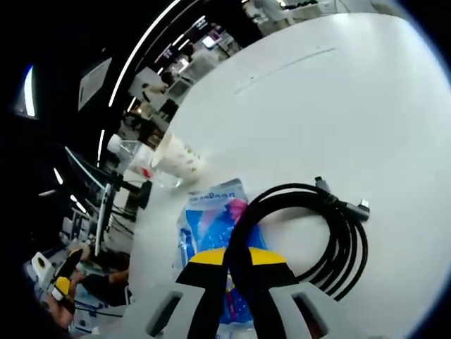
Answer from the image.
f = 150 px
Seen from the camera, is the motion left or right when the hand shifts sideways from where the blue plastic packet located at [212, 212] is to where the bottle located at [135, 155] is? left
Suppose a cable pulls the bottle located at [135, 155] and the blue plastic packet located at [212, 212] toward the lens at the same speed. Does the blue plastic packet located at [212, 212] arrive first? yes
Seen by the camera, which item is not farther left, the blue plastic packet located at [212, 212] or the bottle located at [135, 155]? the blue plastic packet
